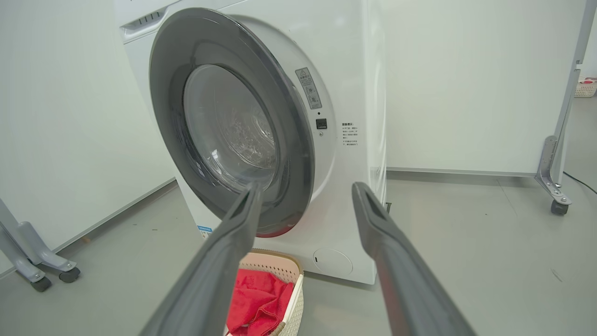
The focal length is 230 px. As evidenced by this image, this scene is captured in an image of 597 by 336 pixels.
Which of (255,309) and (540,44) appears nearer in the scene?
(255,309)

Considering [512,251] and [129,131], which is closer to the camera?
[512,251]

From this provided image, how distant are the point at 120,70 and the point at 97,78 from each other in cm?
14.7

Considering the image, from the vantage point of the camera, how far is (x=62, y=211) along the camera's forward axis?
101.2cm

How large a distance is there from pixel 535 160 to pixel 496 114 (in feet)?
0.81

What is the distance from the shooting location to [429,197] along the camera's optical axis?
1.00 m

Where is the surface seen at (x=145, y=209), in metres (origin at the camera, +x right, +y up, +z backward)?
(-0.915, -0.145, -1.360)

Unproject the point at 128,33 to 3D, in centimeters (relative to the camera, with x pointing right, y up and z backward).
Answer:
(-41.8, 37.4, -54.3)

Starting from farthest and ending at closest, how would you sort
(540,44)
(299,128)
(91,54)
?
1. (91,54)
2. (540,44)
3. (299,128)

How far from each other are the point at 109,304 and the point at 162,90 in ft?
2.40

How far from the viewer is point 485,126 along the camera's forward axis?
2.865ft

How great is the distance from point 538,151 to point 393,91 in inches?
23.79

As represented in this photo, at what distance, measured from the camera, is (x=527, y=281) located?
1.891ft

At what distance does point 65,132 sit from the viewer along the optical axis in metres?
0.99

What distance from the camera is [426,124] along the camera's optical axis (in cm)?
95.8

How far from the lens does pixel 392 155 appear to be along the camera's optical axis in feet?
3.53

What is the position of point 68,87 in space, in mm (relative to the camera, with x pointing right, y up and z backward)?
(-1018, 437, -966)

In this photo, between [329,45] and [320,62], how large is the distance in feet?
0.10

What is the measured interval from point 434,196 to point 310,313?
0.75 meters

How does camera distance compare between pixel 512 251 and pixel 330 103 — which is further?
pixel 512 251

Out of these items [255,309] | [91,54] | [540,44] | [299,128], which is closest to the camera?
[299,128]

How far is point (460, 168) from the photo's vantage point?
3.225 ft

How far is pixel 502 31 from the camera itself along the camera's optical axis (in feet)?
2.37
